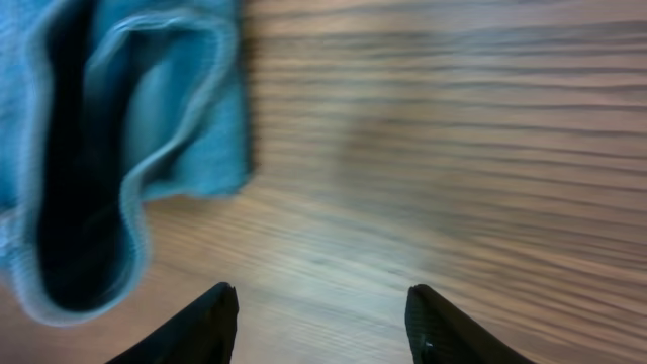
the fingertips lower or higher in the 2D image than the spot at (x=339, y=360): higher
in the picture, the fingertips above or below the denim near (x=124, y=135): below
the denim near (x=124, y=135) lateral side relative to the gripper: left
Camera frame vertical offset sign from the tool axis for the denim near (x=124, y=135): up
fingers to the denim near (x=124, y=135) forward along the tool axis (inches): 5
